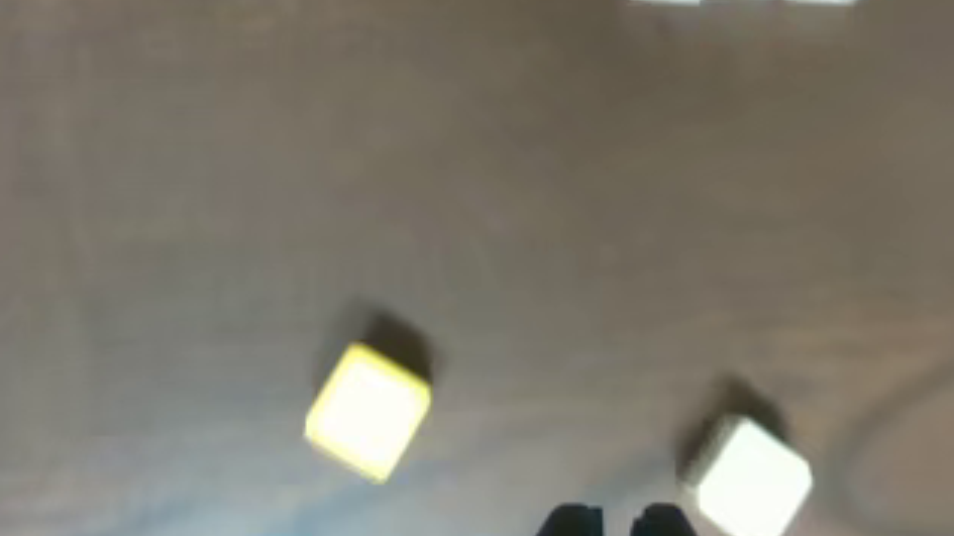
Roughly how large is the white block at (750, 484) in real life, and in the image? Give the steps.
True span: about 3.7 cm
Opposite edges: (703, 450), (794, 516)
Apparent span = sqrt((794 - 703)^2 + (516 - 450)^2) = 112 px
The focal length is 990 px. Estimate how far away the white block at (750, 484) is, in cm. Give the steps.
Depth = focal length * true span / apparent span = 990 * 3.7 / 112 = 32.7 cm
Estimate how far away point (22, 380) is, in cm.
32.4
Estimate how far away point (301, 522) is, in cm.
33.1
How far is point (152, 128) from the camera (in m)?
0.343
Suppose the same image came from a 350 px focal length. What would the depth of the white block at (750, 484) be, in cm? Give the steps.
Depth = focal length * true span / apparent span = 350 * 3.7 / 112 = 11.6 cm
